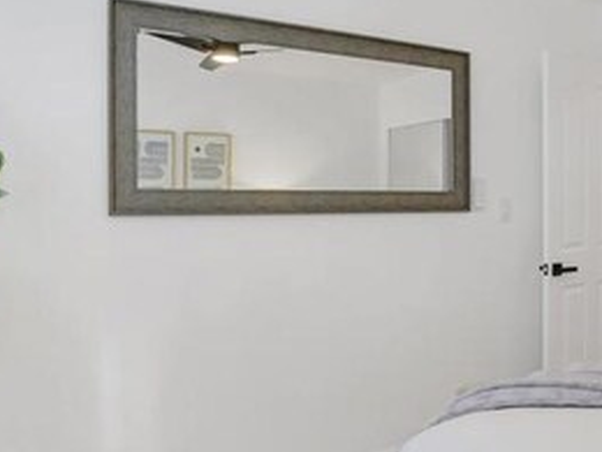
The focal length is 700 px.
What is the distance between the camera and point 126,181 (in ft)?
9.35

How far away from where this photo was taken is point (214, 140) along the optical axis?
301cm

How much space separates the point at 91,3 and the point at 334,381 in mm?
1879

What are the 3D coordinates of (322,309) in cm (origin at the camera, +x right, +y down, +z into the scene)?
(12, 38, 326)

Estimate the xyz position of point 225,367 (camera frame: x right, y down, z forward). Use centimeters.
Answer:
(-29, 60, 306)

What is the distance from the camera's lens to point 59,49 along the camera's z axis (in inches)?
109

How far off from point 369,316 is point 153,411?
104 centimetres

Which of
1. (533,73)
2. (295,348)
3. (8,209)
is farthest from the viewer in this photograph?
(533,73)

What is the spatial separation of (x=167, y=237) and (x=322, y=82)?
0.98 m

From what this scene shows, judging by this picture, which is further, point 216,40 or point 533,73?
point 533,73

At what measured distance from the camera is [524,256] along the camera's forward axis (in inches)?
149

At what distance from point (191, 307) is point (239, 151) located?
68cm

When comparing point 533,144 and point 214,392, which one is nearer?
point 214,392

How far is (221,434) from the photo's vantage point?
10.0ft

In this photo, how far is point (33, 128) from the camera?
2729mm

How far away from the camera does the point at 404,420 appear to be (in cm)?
345

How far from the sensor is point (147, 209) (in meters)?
2.88

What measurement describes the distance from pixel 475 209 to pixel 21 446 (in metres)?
2.28

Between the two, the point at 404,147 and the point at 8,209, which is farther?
the point at 404,147

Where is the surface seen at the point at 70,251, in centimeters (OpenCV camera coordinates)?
(-83, 9, 279)

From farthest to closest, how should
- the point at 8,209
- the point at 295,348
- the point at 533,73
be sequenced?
1. the point at 533,73
2. the point at 295,348
3. the point at 8,209

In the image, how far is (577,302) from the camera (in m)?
3.68

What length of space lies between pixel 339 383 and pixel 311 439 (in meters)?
0.27
